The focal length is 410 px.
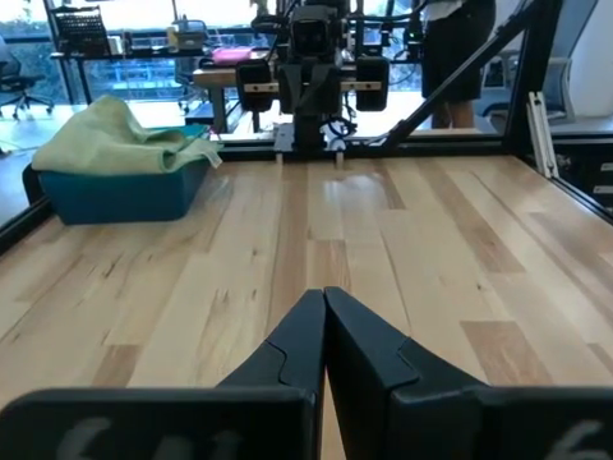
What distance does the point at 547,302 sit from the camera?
382mm

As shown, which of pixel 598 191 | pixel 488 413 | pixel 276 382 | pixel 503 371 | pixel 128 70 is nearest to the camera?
pixel 488 413

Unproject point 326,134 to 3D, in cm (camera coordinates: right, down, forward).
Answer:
(3.6, -17.7, 77.8)

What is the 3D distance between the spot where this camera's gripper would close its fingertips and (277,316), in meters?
0.264

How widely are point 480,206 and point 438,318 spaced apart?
255mm

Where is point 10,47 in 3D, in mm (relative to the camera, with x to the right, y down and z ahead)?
(-3223, -1985, 4302)

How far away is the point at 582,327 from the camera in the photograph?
1.150ft

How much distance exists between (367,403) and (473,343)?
0.982ft

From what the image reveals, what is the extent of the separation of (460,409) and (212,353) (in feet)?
1.014

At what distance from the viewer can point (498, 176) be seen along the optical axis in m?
0.657

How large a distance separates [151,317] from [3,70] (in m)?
5.394

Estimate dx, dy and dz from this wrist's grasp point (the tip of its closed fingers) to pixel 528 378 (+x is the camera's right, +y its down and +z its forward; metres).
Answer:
(0.154, 0.086, 0.193)

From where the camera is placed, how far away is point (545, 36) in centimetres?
66.8

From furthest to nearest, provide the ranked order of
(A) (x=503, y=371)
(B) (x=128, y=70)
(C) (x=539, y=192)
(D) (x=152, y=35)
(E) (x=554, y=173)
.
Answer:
(B) (x=128, y=70) → (D) (x=152, y=35) → (E) (x=554, y=173) → (C) (x=539, y=192) → (A) (x=503, y=371)

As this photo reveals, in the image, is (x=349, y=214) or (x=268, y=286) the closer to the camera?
(x=268, y=286)

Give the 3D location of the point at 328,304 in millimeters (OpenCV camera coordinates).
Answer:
(5, 17, 94)

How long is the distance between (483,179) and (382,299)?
14.29 inches

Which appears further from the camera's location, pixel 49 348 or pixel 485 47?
pixel 485 47

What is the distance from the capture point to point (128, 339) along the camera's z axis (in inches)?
13.36

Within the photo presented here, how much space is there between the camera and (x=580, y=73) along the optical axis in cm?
423.1

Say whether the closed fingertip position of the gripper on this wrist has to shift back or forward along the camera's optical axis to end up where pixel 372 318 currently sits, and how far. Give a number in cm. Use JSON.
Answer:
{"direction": "back", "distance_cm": 2.4}

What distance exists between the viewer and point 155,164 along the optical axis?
0.501 meters

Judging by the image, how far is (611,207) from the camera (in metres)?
0.801

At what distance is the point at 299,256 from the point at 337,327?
37.1cm

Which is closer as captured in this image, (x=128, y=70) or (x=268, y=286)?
(x=268, y=286)

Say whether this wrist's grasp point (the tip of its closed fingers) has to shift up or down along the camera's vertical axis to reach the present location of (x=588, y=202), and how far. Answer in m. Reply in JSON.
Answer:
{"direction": "up", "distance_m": 0.056}

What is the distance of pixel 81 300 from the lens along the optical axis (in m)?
0.386
